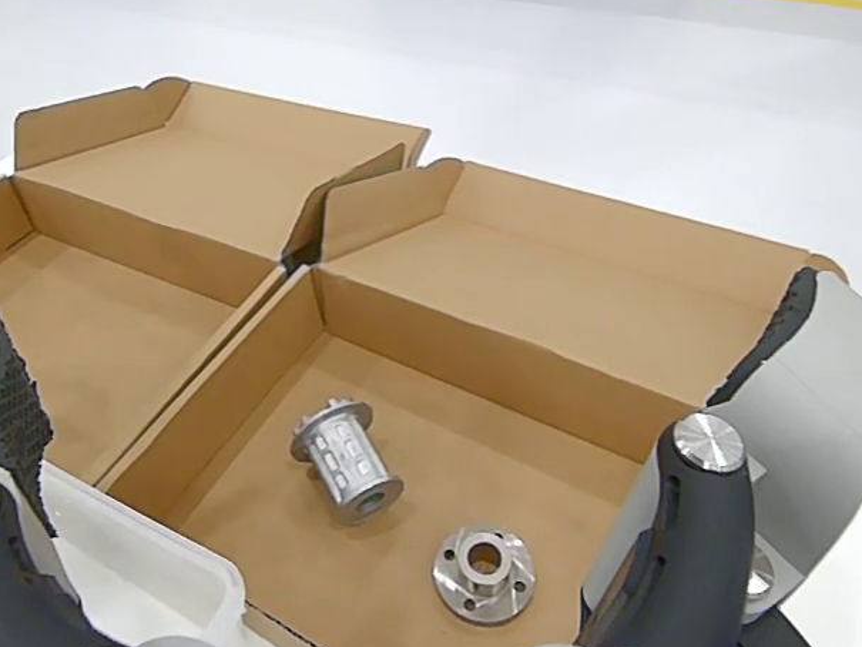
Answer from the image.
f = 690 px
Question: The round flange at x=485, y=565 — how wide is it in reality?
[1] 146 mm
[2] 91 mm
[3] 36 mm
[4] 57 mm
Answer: [4]

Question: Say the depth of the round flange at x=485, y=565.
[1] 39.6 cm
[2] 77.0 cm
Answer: [1]

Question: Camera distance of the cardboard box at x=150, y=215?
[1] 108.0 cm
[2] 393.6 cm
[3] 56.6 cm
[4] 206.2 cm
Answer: [3]

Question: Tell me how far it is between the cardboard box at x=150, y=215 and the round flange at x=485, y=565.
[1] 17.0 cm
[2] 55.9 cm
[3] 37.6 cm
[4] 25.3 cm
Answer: [3]

